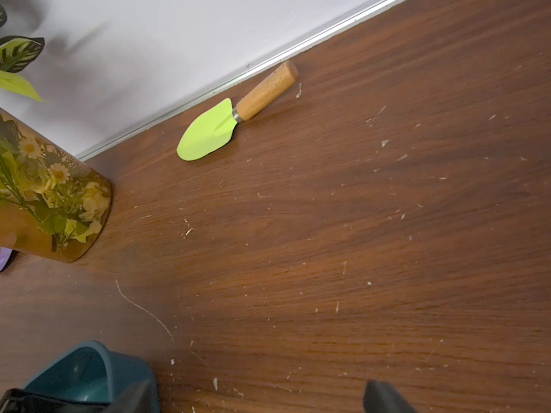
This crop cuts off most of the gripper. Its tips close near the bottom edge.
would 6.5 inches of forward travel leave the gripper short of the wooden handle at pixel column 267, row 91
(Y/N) Y.
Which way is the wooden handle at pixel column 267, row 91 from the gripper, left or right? Right.
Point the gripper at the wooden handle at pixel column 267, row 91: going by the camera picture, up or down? Up.
